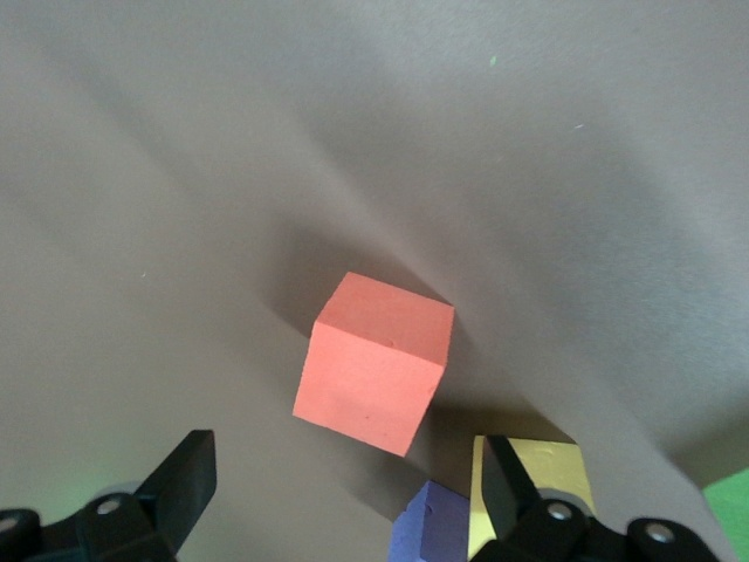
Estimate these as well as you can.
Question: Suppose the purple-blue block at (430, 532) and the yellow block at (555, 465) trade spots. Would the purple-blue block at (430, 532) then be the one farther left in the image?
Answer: no

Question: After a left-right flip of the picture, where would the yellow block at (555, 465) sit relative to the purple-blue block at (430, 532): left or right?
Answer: left

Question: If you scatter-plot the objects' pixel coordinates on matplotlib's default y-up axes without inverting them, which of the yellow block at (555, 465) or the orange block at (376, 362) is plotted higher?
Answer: the yellow block

